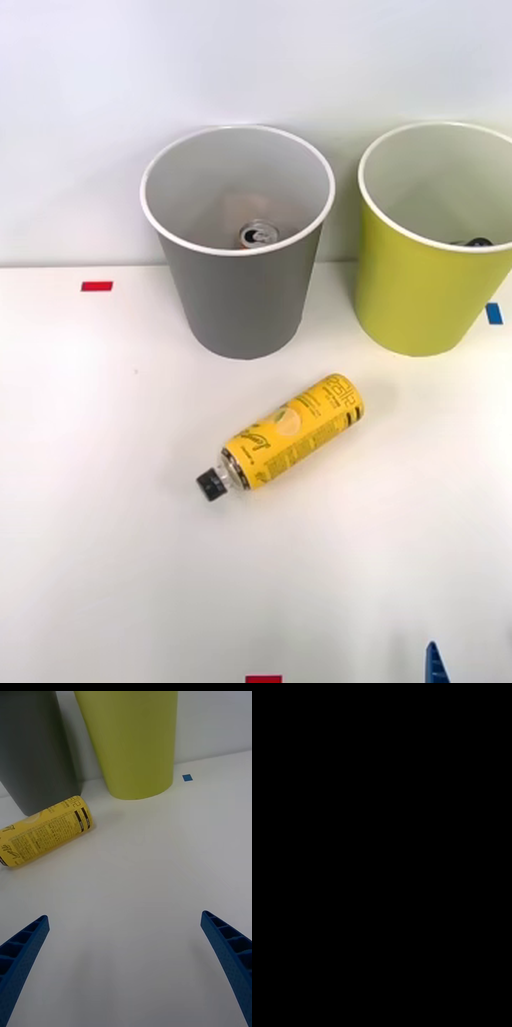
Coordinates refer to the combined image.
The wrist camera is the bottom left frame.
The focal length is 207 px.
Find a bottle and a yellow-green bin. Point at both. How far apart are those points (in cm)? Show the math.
Bottle: pixel (44, 830), depth: about 33.3 cm
Yellow-green bin: pixel (131, 739), depth: about 35.9 cm
Difference across the image: about 21.7 cm
Depth difference = 35.9 - 33.3 = 2.6 cm
Straight-line distance = sqrt(difference across the image^2 + depth difference^2) = sqrt(21.7^2 + 2.6^2) = 21.9 cm
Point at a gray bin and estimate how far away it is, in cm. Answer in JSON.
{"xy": [31, 749], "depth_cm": 37.9}
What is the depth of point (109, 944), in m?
0.222
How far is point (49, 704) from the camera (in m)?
0.377
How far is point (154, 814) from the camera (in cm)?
39.5
